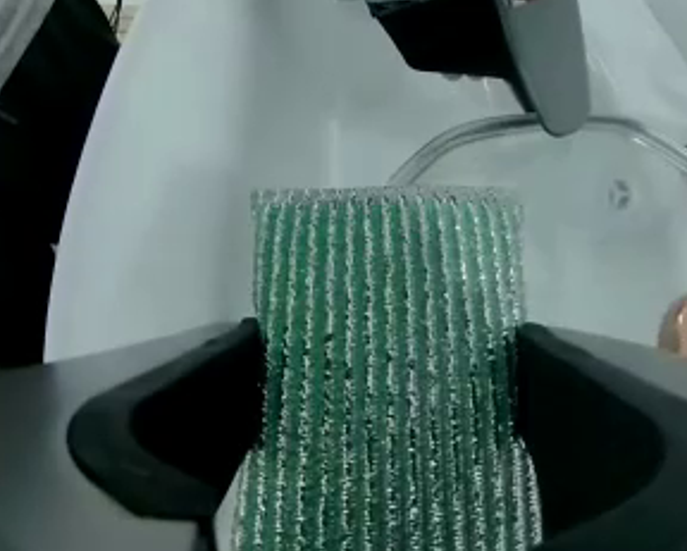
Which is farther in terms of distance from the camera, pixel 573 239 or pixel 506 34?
pixel 573 239

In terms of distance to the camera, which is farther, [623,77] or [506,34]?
[623,77]

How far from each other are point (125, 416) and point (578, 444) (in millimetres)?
80

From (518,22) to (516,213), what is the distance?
0.301ft

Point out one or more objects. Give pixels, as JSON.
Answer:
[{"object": "glass", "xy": [645, 230]}]

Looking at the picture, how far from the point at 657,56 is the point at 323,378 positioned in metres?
0.35

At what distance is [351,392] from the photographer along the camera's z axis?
0.09 metres

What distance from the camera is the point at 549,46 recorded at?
0.381 ft

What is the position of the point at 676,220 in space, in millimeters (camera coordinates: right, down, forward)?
(210, -18, 176)

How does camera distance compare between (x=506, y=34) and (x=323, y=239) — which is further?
(x=506, y=34)

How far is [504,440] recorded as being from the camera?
8.8 cm

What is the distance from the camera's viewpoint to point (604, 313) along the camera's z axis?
0.19m

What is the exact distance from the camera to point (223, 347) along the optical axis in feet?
0.27

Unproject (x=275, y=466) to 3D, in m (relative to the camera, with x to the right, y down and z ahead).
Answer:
(-0.017, 0.048, 0.092)

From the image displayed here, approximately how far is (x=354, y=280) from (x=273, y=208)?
29 mm

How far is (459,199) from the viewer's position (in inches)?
3.72

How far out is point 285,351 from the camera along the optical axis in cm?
9.3

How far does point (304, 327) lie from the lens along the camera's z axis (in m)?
0.09
